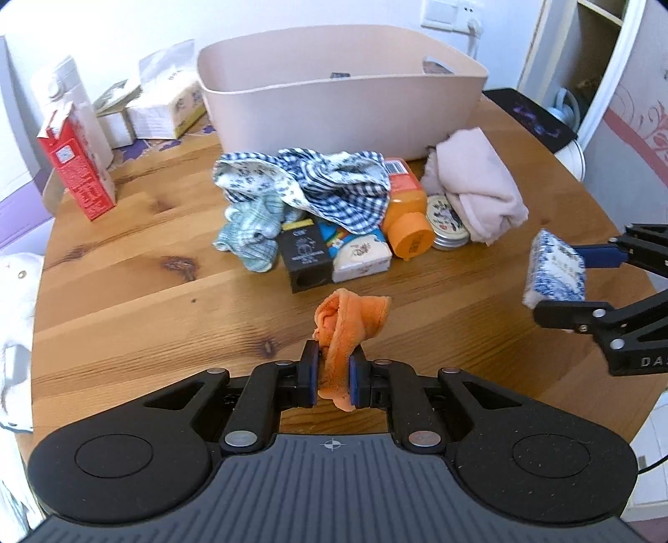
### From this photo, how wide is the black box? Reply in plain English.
Looks like 3.4 cm.

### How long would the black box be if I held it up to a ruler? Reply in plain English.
My estimate is 5.4 cm.

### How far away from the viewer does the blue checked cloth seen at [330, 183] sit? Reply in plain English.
Close to 20.6 cm.

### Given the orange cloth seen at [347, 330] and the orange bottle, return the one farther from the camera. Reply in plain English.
The farther one is the orange bottle.

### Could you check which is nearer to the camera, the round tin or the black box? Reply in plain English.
The nearer one is the black box.

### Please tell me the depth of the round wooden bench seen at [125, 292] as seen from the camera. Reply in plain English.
It's roughly 24.0 cm from the lens.

